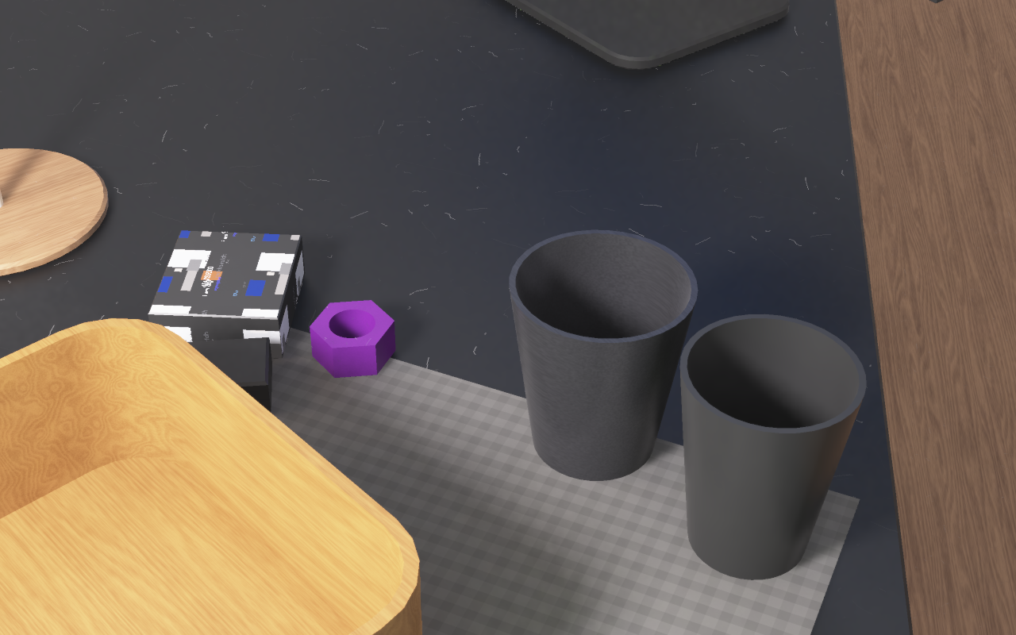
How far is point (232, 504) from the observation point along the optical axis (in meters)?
0.695

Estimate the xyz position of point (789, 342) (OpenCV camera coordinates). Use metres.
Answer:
(0.125, 0.011, 0.665)

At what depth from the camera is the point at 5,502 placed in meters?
0.691

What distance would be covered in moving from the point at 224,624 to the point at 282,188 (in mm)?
350

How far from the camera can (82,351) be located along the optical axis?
67.9 centimetres

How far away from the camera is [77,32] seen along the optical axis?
3.550 feet

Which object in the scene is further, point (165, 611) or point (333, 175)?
point (333, 175)

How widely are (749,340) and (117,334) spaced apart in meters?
0.286

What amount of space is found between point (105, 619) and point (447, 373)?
223 mm

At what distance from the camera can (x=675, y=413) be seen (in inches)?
30.04

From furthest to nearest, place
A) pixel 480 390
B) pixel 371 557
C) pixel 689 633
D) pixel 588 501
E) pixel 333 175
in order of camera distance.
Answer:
pixel 333 175
pixel 480 390
pixel 588 501
pixel 689 633
pixel 371 557

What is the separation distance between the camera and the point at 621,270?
726 millimetres

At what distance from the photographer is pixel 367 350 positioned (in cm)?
77.1

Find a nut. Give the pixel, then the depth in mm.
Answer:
[352,338], 774 mm

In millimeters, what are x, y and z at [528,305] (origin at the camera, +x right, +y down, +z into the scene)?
(10, -6, 713)

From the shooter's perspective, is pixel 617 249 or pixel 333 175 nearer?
pixel 617 249

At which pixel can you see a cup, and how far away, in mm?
[599,379], 670 mm

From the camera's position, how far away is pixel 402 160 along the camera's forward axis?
0.950 meters

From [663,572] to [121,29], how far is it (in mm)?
630
